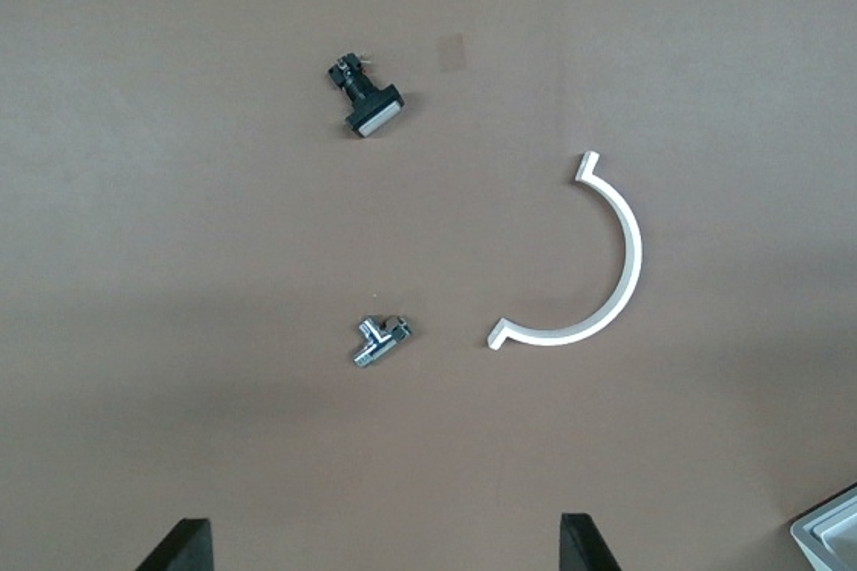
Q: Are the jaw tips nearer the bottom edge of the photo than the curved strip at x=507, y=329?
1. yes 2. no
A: 1
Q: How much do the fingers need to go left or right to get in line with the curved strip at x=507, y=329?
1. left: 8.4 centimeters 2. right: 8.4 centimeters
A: 2
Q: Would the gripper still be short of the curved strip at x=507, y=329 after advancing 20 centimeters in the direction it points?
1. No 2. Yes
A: 2
